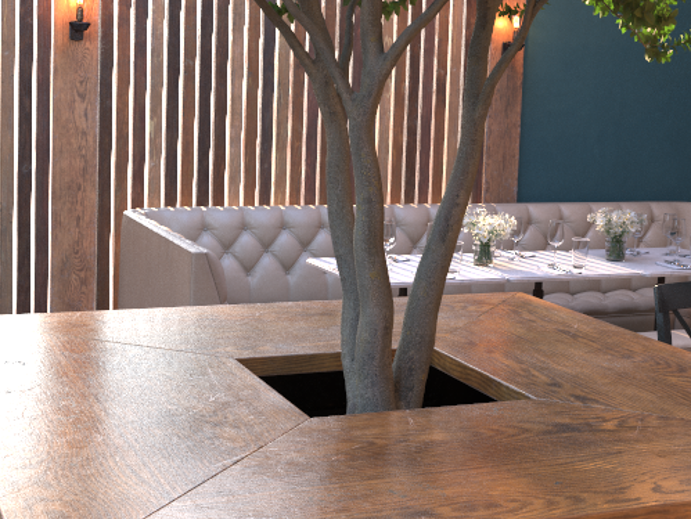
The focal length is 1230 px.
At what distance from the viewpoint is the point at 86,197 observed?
6972 millimetres

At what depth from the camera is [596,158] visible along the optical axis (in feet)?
27.2

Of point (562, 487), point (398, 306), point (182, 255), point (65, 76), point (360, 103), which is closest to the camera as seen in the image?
point (562, 487)

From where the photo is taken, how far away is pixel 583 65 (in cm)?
813

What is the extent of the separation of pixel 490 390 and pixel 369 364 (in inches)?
12.9

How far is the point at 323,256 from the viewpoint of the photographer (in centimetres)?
728

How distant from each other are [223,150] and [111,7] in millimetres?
1047

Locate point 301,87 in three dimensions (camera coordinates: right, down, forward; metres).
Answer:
(-0.27, -1.04, 7.36)

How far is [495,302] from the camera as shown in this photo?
3.73 meters

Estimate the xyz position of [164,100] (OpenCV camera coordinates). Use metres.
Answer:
(-1.06, -0.93, 7.12)

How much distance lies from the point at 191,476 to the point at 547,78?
250 inches

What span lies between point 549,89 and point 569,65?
0.22m

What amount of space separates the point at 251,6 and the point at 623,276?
2.67 metres

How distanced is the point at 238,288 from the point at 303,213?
0.61 meters

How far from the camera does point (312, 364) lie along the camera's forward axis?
118 inches

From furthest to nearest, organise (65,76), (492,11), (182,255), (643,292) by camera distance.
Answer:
(643,292) → (65,76) → (182,255) → (492,11)

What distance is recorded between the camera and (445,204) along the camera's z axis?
2.76 metres

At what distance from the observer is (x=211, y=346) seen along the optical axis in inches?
119

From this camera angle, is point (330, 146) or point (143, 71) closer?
point (330, 146)

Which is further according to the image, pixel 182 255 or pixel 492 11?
pixel 182 255

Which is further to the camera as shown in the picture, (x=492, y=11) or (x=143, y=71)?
(x=143, y=71)

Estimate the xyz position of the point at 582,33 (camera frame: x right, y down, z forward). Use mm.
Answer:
(1586, -1511, 8092)

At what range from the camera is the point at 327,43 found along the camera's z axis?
278 cm
